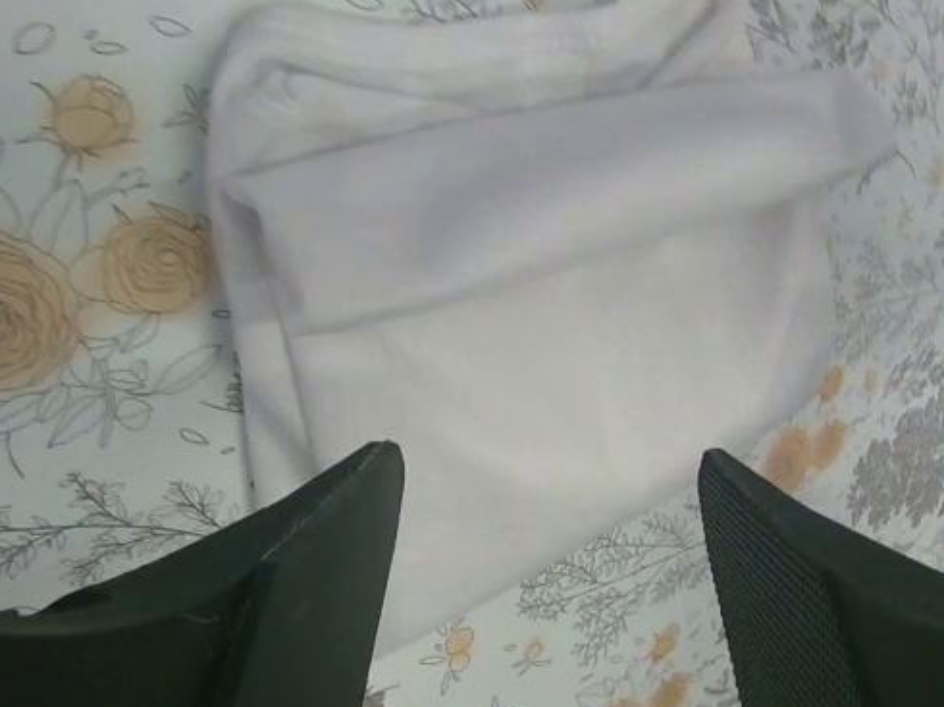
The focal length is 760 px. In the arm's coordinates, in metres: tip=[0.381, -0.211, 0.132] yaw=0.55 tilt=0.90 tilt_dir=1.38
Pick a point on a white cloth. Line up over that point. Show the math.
White cloth: pixel (521, 243)
Spot straight below the gripper: (338, 367)
Gap right in the picture: about 0.045 m
Gap up in the picture: about 0.035 m
Picture right, in the arm's axes = (cos(yaw), sin(yaw)) = (cos(0.55), sin(0.55)) = (0.853, 0.523)
Picture up, in the arm's axes = (-sin(yaw), cos(yaw)) = (-0.523, 0.853)
Move = gap right * picture right + gap up * picture up = 0.045 * (0.853, 0.523) + 0.035 * (-0.523, 0.853) = (0.020, 0.053) m
New position = tip + move = (0.381, -0.211) + (0.020, 0.053) = (0.401, -0.158) m
Distance to move = sqrt(0.020^2 + 0.053^2) = 0.057 m
Lined up already (within 0.02 m)? 0.057 >= 0.02, so no
